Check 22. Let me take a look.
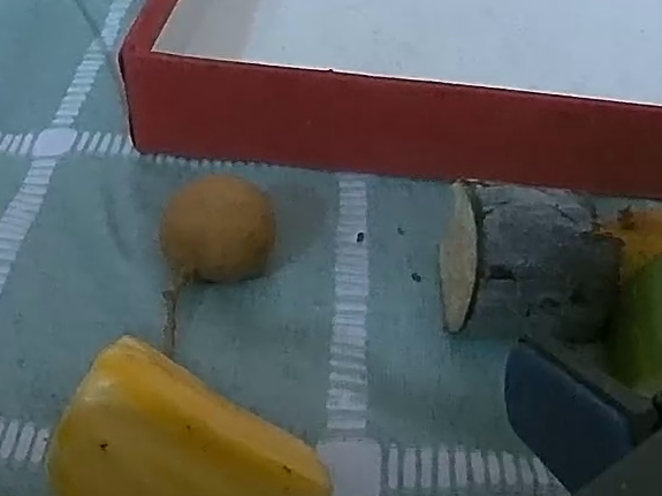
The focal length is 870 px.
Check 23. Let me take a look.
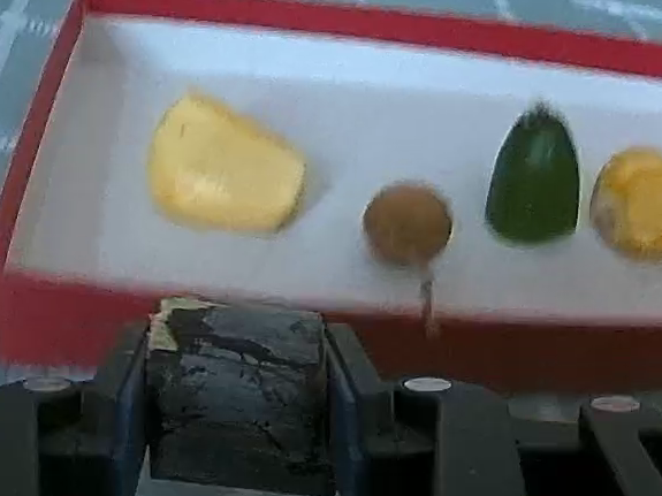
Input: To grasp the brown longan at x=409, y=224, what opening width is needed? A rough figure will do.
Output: 3 cm
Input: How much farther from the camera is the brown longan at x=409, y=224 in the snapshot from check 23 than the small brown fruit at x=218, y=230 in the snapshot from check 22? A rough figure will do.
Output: 5 cm
